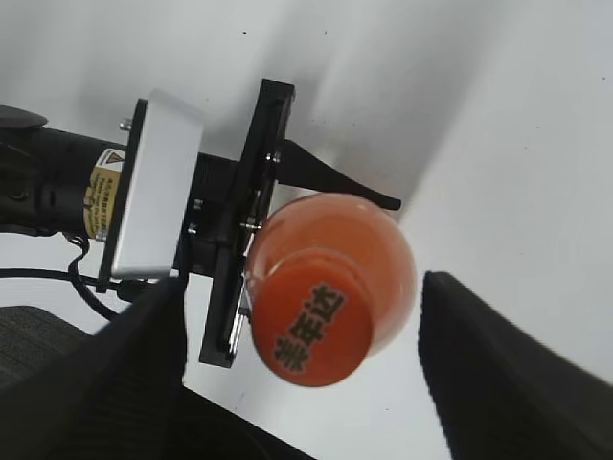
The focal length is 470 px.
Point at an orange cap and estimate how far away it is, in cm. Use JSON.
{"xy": [311, 321], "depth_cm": 10.8}
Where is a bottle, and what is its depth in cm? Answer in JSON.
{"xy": [330, 265], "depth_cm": 11.2}
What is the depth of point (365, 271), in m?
0.12
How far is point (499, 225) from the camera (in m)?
0.33
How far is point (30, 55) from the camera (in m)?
0.37
